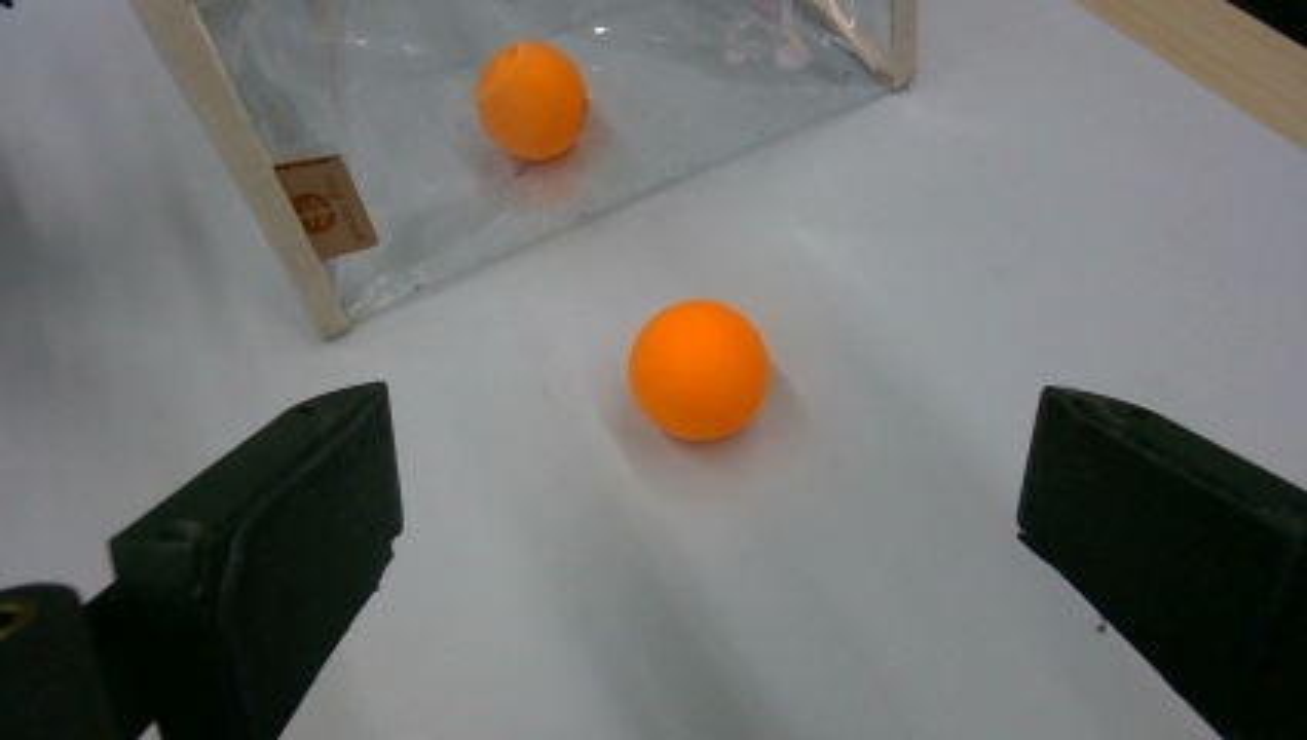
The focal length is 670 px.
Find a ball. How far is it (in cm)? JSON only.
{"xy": [698, 371], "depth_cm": 17.7}
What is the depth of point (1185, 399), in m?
0.207
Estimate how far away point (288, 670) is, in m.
0.063
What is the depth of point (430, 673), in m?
0.172
